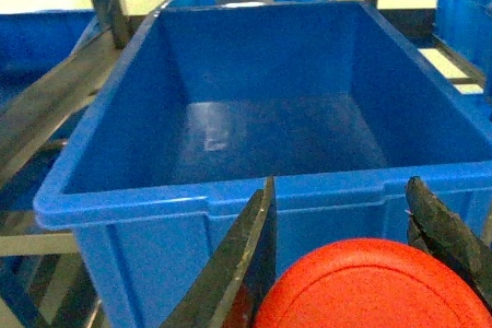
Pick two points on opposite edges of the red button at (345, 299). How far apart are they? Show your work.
Physical size ≈ 3.5 cm
Edges: (266, 299), (479, 299)
Size in pixels = 479 - 266 = 213 px
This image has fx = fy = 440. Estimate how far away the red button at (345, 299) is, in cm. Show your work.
Distance from the camera = focal length · physical size / size in pixels = 440 · 3.5 / 213 = 7.2 cm
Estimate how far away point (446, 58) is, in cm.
113.2
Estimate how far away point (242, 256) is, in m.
0.070
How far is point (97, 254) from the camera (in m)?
0.316
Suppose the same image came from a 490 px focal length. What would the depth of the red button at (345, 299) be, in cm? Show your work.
Distance from the camera = focal length · physical size / size in pixels = 490 · 3.5 / 213 = 8.1 cm
